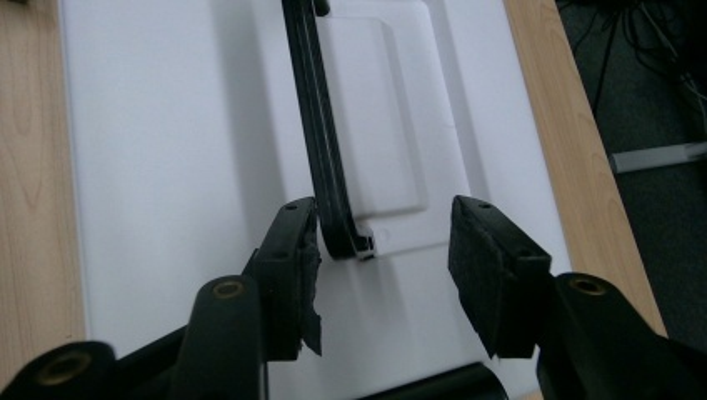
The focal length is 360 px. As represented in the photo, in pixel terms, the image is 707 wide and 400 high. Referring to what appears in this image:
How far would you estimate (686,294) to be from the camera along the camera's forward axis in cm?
123.2

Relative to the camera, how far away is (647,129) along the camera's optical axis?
1314 mm

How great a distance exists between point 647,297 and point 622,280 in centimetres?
3.3

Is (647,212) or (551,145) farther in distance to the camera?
(647,212)

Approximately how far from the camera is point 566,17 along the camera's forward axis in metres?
1.298

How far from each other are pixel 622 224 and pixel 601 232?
0.031m

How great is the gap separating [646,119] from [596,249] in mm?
1336

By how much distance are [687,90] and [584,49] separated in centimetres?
47.7

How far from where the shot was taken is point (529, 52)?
14.40 inches

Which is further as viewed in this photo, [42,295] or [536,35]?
[536,35]

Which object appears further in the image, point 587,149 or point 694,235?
point 694,235

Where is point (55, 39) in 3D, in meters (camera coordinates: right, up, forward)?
(-0.203, 0.111, 0.247)

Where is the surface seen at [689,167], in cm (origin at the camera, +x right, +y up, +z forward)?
(125.4, 12.5, 133.5)

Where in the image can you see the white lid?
(159, 167)

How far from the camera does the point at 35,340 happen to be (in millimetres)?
218

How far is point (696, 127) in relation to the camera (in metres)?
1.387

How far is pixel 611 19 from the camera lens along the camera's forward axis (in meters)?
1.339

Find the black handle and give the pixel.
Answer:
[320, 157]

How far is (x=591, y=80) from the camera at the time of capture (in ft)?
4.206
